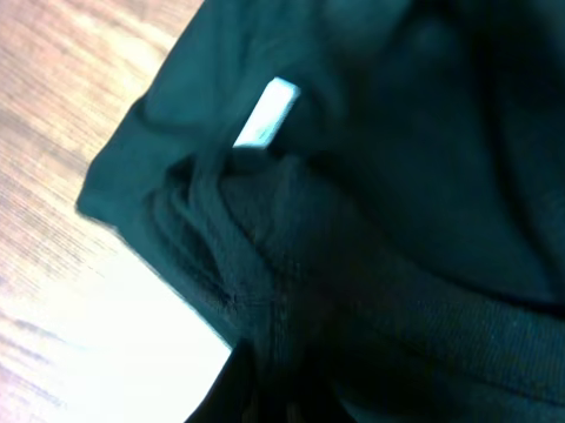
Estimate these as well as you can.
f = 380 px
[request] i need the depth for the surface at (x=419, y=390)
In centimeters, please.
[reply] 14.8cm
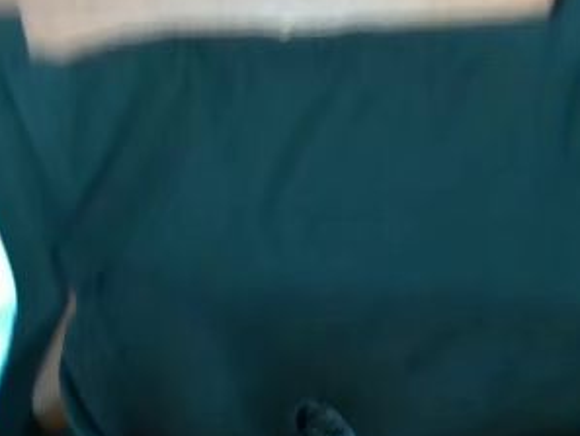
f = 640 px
[request] i need the depth for the surface at (x=18, y=423)
In centimeters, please.
[reply] 37.6cm
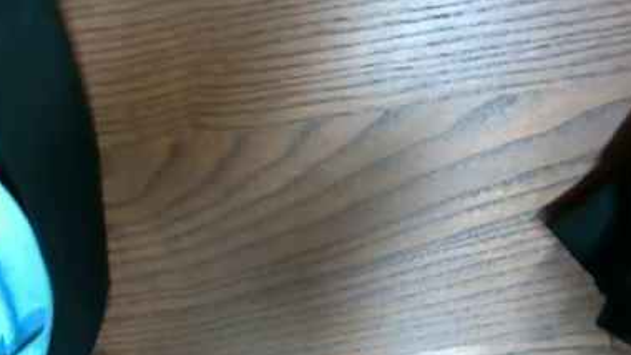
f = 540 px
[request] i need the depth for the surface at (x=620, y=25)
In centimeters, please.
[reply] 22.6cm
